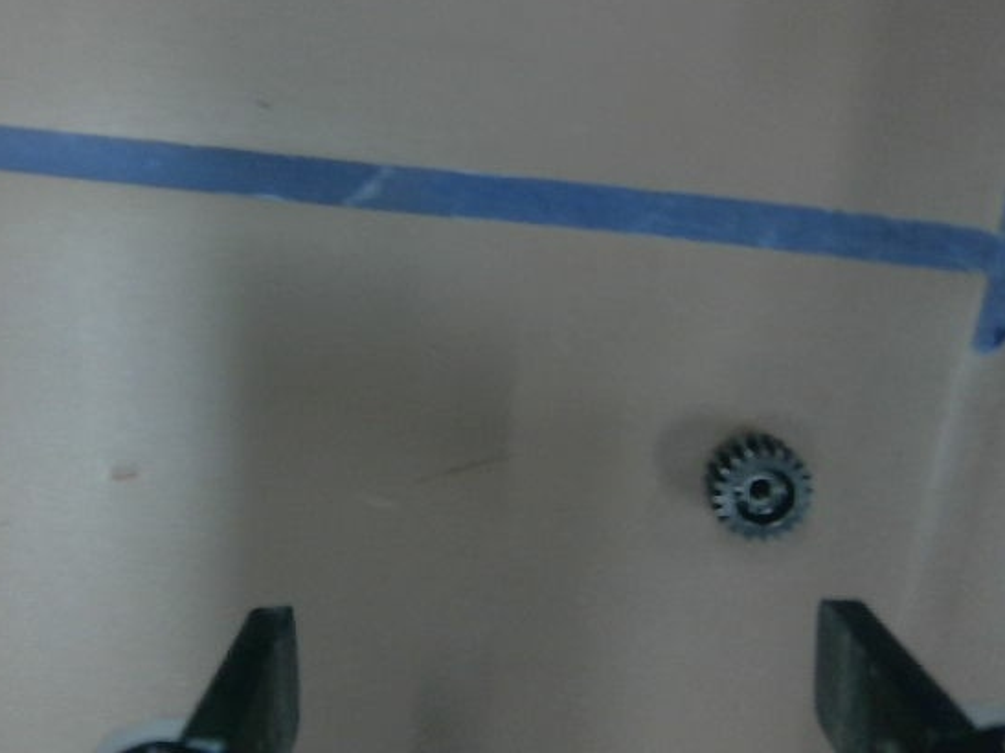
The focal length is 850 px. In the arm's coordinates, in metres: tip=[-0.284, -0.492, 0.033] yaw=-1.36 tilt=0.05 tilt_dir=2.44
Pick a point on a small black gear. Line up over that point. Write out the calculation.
Small black gear: pixel (759, 482)
Where the gripper would land: (546, 536)
Gap right in the image ≈ 0.047 m
Gap up in the image ≈ 0.015 m
Image right, in the arm's axes = (cos(yaw), sin(yaw)) = (cos(-1.36), sin(-1.36)) = (0.209, -0.978)
Image up, in the arm's axes = (-sin(yaw), cos(yaw)) = (0.978, 0.209)
Move = gap right * image right + gap up * image up = 0.047 * (0.209, -0.978) + 0.015 * (0.978, 0.209) = (0.024, -0.043) m
New position = tip + move = (-0.284, -0.492) + (0.024, -0.043) = (-0.260, -0.535) m
Distance to move = sqrt(0.024^2 + (-0.043)^2) = 0.049 m
Lined up before moving (within 0.02 m)? 0.049 >= 0.02, so no
